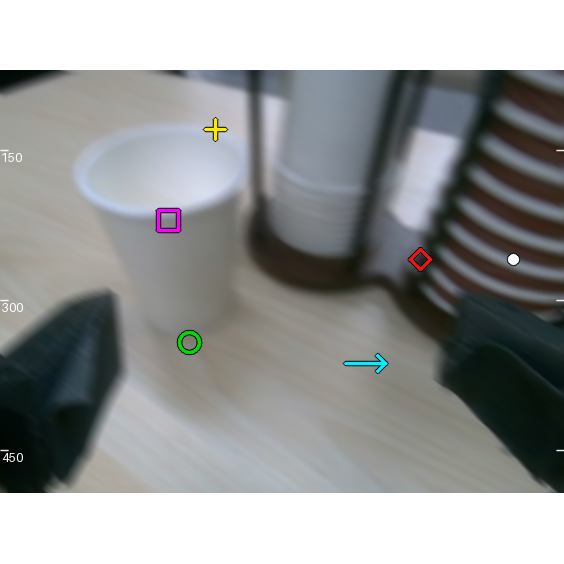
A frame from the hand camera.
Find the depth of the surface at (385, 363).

0.205 m

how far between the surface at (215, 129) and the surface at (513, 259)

0.315 m

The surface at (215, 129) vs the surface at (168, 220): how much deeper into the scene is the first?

0.252 m

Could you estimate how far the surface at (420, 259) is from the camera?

0.215 m

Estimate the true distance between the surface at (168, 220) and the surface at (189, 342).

0.087 m

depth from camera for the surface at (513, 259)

0.176 m

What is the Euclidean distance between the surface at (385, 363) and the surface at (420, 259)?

0.059 m

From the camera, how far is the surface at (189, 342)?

0.208 m

